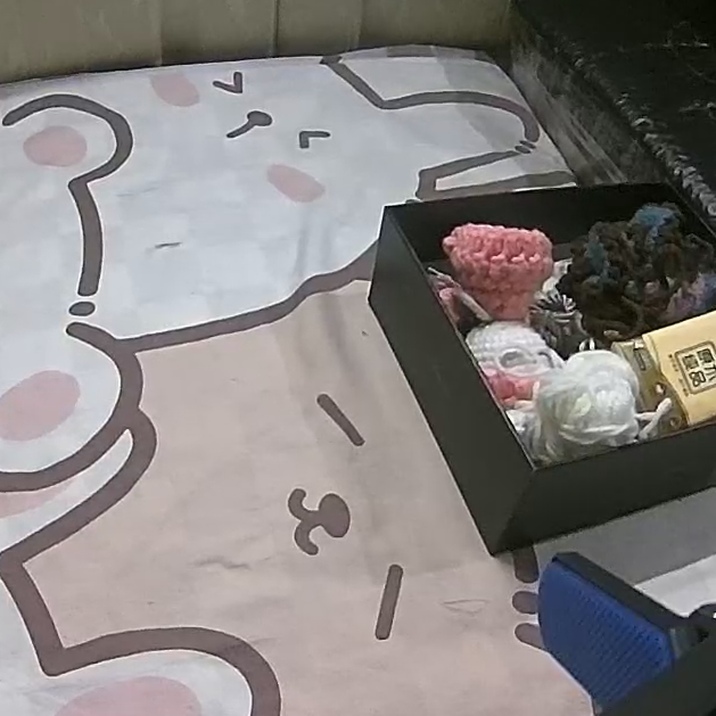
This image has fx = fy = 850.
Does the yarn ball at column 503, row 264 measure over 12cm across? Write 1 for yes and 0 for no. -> 0
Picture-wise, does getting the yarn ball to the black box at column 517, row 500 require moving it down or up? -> down
